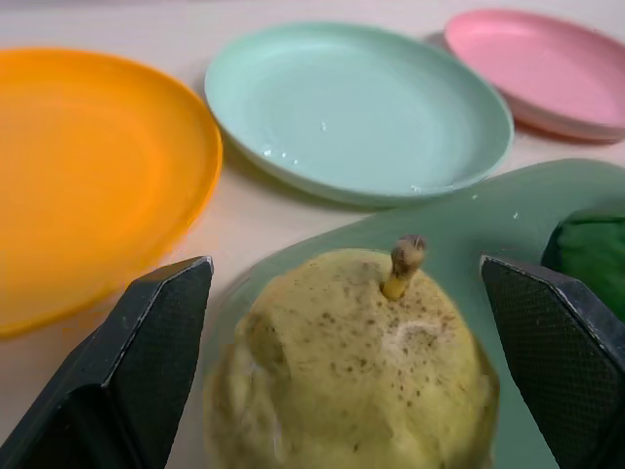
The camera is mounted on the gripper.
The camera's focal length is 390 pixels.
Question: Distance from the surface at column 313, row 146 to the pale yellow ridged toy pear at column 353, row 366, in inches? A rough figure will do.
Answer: approx. 7 inches

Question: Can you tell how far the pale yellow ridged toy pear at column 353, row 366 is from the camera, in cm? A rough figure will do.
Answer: approx. 7 centimeters

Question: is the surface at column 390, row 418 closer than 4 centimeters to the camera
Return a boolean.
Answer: false

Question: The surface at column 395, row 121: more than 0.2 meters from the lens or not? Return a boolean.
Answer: true

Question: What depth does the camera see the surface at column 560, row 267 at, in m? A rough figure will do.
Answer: approx. 0.15 meters

